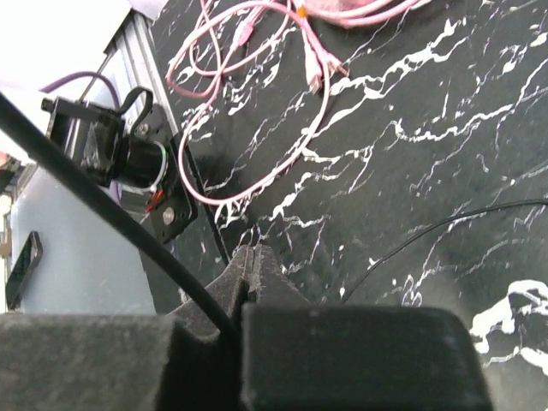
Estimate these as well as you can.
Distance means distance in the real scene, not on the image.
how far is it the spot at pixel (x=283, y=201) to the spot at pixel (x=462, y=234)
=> 15.6 centimetres.
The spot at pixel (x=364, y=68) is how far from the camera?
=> 32.1 centimetres.
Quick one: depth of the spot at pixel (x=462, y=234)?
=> 24.7 centimetres.
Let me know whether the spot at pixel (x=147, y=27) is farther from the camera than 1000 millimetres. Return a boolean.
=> False
